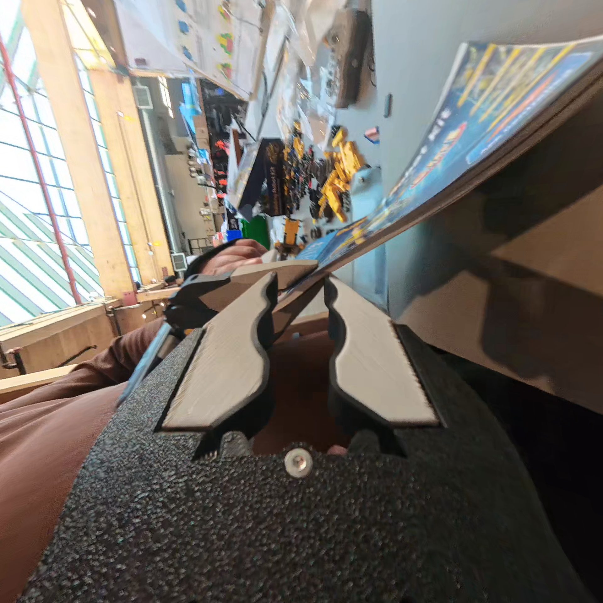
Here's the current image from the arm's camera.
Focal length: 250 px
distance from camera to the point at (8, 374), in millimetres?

Roughly 2483 millimetres

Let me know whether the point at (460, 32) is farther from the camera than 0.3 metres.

No

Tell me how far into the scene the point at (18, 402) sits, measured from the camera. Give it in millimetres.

Roughly 330 millimetres

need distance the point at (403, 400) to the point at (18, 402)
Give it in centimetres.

Roughly 48.8 centimetres

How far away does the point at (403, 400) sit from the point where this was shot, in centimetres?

Roughly 6.9 centimetres

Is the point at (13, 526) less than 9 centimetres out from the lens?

No

